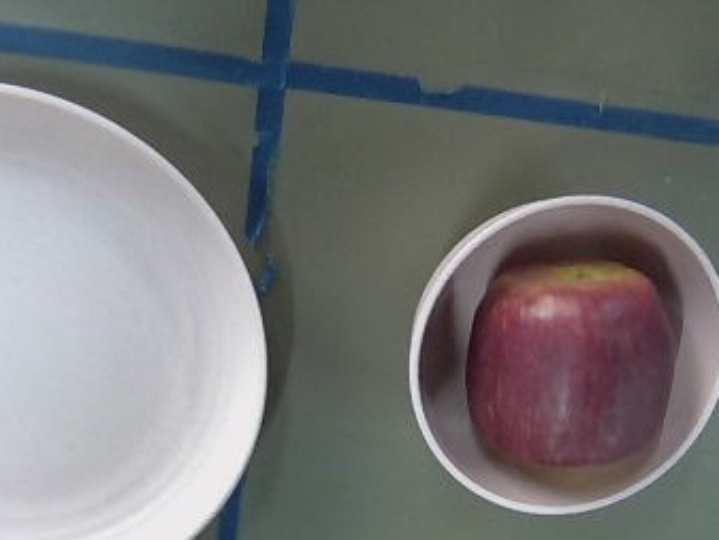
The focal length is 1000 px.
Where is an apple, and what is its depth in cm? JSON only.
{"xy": [572, 340], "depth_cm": 34.8}
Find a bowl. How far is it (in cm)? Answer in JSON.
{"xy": [568, 227], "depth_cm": 38.2}
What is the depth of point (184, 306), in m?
0.38
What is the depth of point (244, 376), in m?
0.38
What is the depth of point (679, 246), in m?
0.37
